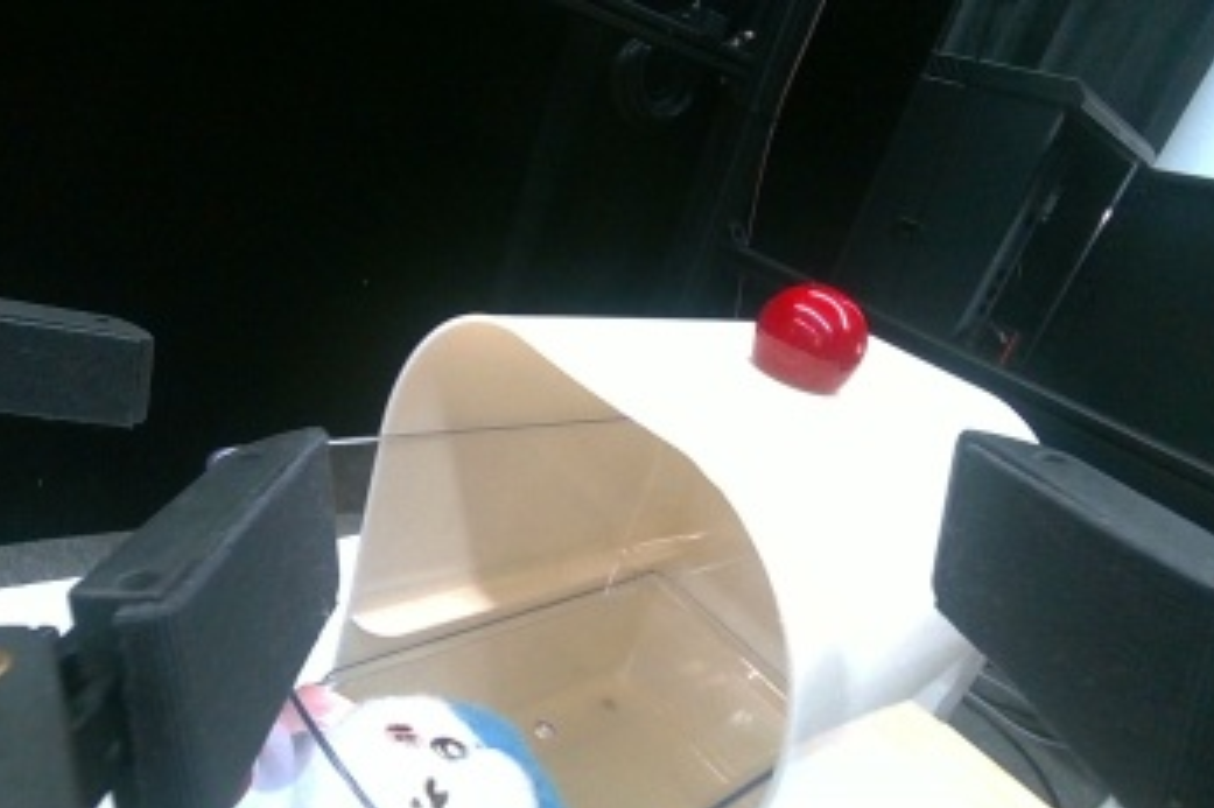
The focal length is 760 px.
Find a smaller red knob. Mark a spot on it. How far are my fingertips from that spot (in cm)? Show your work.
Where the fingertips would meet: at (614, 464), depth: about 11.2 cm
Smaller red knob: at (813, 323), depth: about 17.2 cm
Ahead = object depth - fingertip depth = 17.2 - 11.2 = 6.0 cm
Right of the fingertips: about 5.0 cm
Down from the fingertips: about -2.8 cm
Distance = sqrt(ahead^2 + right^2 + down^2) = sqrt(6.0^2 + 5.0^2 + (-2.8)^2) = 8.3 cm
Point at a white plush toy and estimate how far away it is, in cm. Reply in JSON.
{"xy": [421, 771], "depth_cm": 14.4}
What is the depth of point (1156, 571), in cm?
6.5
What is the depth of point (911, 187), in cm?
142.7
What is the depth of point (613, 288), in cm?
144.1
